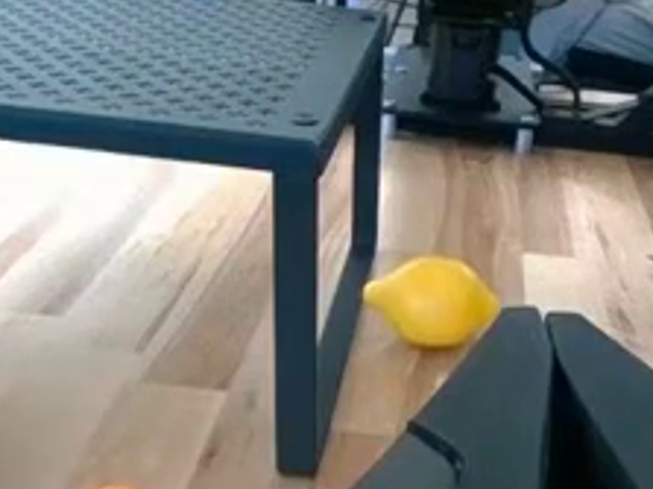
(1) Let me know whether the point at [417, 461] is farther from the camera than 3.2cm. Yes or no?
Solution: yes
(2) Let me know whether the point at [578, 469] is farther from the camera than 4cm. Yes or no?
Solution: yes
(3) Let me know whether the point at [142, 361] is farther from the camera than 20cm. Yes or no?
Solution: yes
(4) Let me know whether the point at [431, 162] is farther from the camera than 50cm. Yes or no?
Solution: yes
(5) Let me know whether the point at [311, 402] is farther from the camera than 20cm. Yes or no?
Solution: yes
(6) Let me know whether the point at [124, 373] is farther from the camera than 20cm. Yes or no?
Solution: yes
